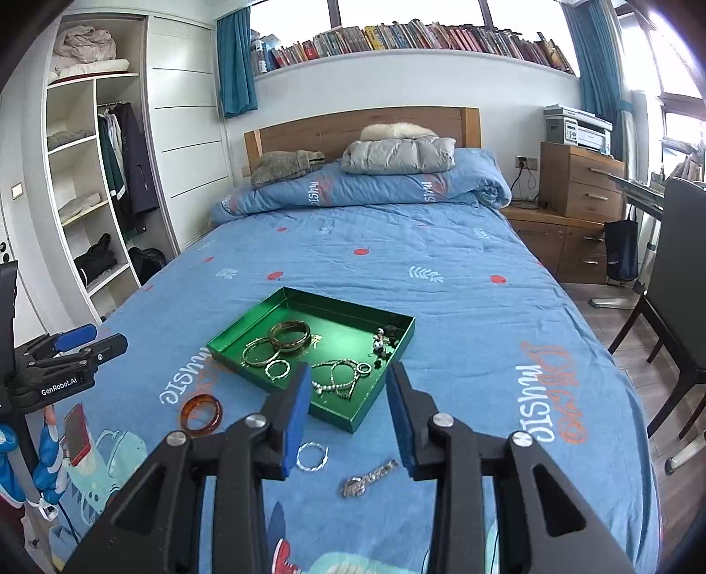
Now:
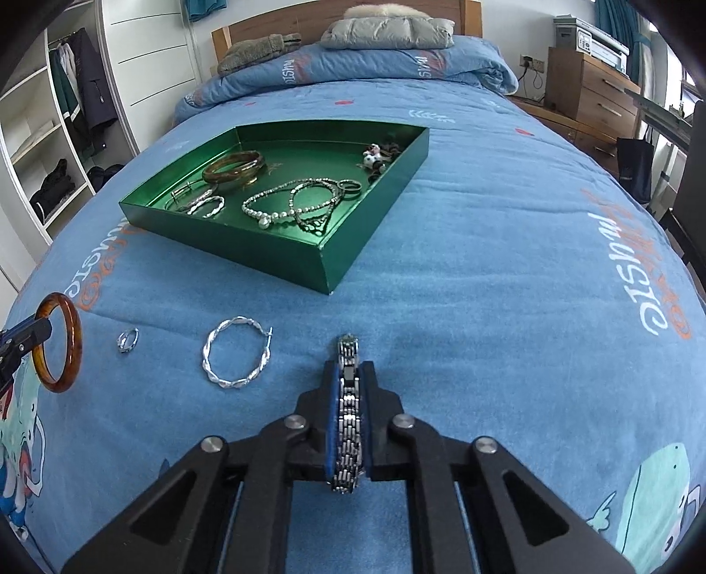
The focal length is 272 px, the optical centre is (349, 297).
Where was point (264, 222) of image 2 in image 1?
[319, 391]
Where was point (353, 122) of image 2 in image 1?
[367, 308]
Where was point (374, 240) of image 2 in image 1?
[374, 407]
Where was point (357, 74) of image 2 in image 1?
[372, 201]
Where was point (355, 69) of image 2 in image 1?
[371, 195]
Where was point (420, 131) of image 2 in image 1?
[410, 320]
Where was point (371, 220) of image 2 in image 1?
[373, 398]
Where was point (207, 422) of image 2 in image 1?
[300, 485]
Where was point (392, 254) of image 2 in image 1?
[382, 415]
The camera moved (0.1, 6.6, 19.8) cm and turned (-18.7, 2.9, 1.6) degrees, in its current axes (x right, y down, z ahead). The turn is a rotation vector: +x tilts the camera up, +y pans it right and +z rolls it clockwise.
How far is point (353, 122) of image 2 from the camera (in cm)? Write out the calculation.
Match in image 1: (367, 308)
Lens distortion: too large to triangulate
Depth by eye: about 26.7 cm
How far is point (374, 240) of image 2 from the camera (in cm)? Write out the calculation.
Match in image 1: (374, 407)
Lens distortion: too large to triangulate
Depth by eye: about 17.3 cm
